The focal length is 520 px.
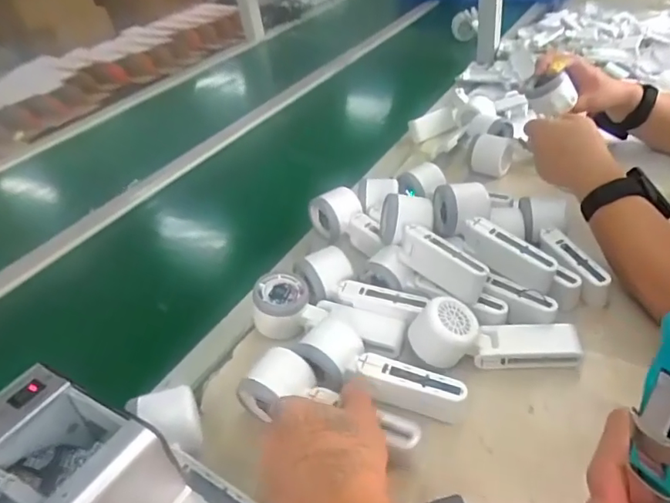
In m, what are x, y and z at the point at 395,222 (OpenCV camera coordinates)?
(0.069, -0.032, 0.579)

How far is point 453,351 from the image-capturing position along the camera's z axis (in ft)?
1.543

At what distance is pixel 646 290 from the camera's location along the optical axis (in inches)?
20.49

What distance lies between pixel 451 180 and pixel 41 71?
1018 millimetres

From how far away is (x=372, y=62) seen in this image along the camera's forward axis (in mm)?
1352

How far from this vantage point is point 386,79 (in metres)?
1.404

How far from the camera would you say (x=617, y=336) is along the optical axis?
497mm

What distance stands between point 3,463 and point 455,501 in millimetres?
285

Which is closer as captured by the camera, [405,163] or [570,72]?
[570,72]

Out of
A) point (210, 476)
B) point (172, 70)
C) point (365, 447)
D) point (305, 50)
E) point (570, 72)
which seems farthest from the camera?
point (305, 50)

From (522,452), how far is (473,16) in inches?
43.44

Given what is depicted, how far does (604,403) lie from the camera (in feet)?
1.466

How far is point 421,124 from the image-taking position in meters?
0.865

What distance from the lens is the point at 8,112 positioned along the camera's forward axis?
1.088 metres

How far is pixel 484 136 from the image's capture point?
747 mm

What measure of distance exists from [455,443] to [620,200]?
30.4 cm

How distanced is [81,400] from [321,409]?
160mm

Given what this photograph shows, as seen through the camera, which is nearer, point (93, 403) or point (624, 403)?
point (93, 403)

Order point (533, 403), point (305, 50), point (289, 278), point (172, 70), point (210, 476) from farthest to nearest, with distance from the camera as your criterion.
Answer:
point (305, 50) → point (172, 70) → point (289, 278) → point (533, 403) → point (210, 476)

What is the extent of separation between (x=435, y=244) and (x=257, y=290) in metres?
0.192

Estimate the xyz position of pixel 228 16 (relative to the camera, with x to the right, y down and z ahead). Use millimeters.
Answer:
(-290, -647, 1459)

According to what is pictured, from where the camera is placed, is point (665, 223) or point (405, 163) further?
point (405, 163)

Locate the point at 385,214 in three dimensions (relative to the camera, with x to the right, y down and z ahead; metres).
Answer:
(0.058, -0.042, 0.588)
